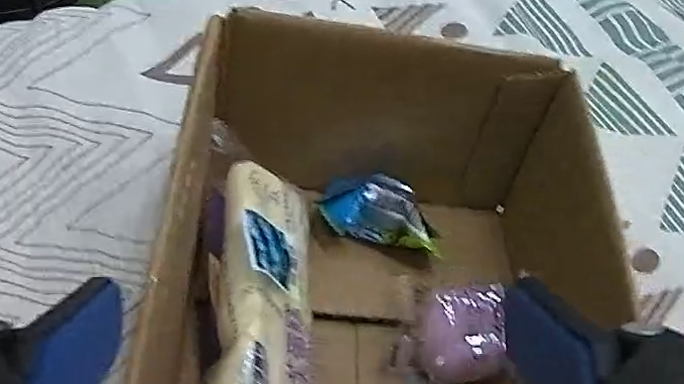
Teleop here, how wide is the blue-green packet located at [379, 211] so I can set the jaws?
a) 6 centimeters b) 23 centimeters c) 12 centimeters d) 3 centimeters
d)
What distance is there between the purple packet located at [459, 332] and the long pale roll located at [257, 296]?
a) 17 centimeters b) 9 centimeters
b)
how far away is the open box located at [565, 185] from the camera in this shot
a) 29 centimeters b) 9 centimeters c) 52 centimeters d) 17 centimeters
a)
